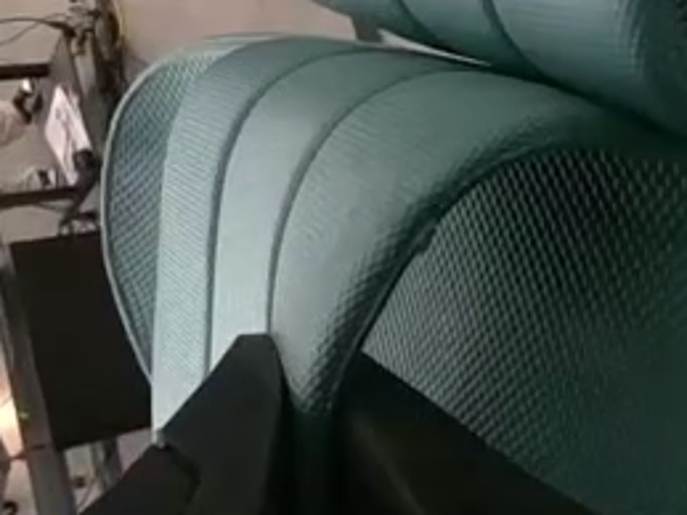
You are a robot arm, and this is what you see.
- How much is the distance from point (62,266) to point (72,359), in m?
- 0.264 m
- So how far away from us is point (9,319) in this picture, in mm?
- 2319 mm
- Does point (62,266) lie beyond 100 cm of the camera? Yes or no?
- Yes
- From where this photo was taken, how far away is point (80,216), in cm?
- 304.2 cm
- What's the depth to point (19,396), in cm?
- 232.1 cm
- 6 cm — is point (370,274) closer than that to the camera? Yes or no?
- No
